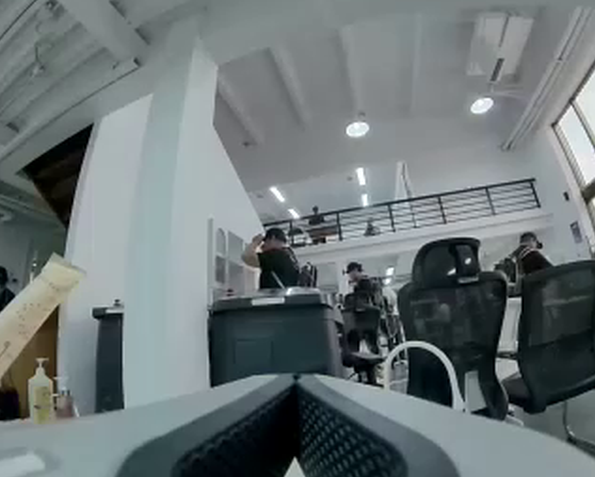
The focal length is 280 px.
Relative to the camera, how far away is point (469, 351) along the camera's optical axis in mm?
944

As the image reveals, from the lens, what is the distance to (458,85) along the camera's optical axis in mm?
4831

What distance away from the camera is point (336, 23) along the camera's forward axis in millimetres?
1263

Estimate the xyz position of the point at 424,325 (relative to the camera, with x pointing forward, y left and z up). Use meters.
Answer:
(0.959, -0.462, -0.317)

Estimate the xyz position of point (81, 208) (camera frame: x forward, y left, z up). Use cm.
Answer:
(150.7, 132.4, 18.5)

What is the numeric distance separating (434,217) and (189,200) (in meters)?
5.696

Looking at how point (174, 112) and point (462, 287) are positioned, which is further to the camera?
point (174, 112)

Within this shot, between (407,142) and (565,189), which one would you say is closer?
(565,189)

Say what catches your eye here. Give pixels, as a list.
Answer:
- tube (14, 328)

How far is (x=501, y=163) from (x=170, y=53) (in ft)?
22.274

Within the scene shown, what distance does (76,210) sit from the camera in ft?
4.936

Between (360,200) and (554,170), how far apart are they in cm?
431.8

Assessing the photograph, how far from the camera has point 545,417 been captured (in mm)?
981

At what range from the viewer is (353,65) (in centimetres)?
474.2

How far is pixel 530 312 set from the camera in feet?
3.184

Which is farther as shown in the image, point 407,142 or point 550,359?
point 407,142

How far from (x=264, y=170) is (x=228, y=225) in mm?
4041

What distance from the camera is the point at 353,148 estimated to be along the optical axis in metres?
6.251
